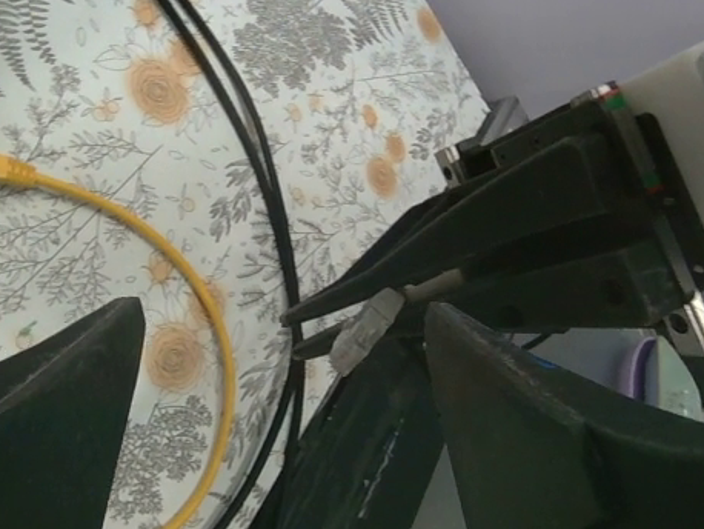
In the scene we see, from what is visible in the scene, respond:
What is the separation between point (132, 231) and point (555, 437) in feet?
1.023

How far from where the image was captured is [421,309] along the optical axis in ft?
0.667

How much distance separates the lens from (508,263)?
7.62 inches

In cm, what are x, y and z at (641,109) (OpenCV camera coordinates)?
(7.7, -4.2, 16.8)

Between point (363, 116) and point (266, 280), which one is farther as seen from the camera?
point (363, 116)

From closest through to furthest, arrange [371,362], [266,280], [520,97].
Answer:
[266,280] → [371,362] → [520,97]

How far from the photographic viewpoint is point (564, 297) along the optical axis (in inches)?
7.06

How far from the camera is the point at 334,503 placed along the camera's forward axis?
42.6cm

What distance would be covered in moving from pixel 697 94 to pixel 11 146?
30.6 cm

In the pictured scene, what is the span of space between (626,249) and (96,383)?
5.21 inches

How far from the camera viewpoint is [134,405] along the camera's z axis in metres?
0.330

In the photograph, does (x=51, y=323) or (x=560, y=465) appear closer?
(x=560, y=465)

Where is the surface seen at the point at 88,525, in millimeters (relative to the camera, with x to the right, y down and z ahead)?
(-49, 49, 109)

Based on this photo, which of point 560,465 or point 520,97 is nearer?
point 560,465

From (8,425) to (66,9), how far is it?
0.340 meters

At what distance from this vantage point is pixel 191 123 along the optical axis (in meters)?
0.394

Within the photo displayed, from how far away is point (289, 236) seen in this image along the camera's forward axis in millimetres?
441

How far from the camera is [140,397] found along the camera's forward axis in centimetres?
33.4

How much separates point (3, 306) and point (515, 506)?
0.278 metres

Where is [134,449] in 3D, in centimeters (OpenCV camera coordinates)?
(-12.0, 10.3, 32.6)

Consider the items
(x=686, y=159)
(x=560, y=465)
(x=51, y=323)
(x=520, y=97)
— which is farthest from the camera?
(x=520, y=97)

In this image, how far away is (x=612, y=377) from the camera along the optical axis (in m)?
0.809

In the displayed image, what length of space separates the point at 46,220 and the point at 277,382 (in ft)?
0.599
